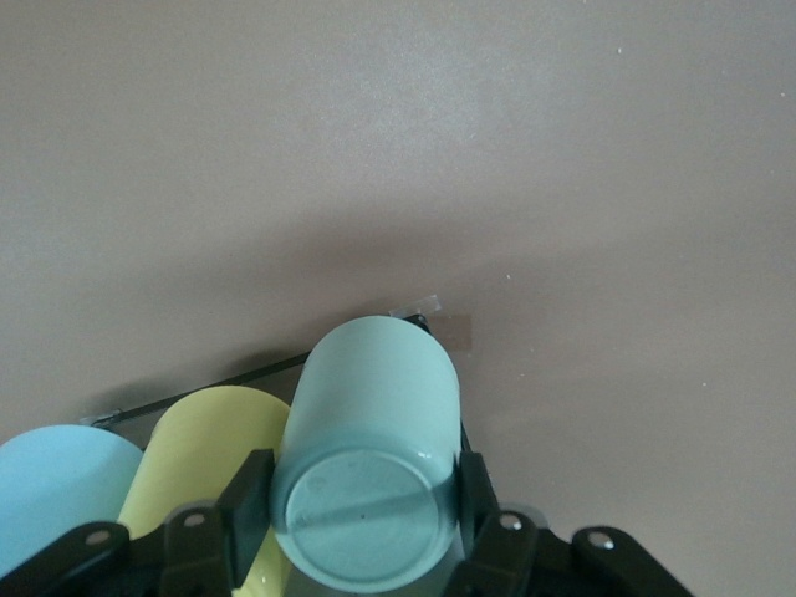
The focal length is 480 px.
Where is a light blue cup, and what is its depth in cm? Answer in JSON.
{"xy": [363, 494], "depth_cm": 13.4}
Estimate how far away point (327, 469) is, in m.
0.132
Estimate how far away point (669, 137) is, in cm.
26.8
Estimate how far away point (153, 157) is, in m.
0.259
